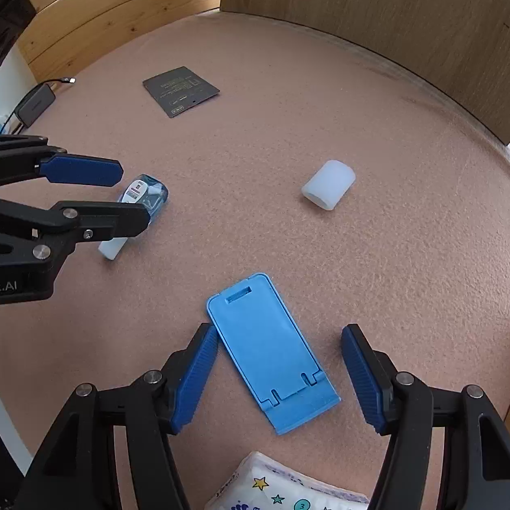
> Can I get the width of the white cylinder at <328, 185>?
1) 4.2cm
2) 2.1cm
2
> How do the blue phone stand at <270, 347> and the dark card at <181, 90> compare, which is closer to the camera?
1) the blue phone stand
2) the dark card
1
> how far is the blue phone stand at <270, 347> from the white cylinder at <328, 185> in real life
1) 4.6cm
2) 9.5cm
2
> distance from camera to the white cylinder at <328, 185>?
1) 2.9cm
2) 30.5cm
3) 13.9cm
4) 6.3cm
3
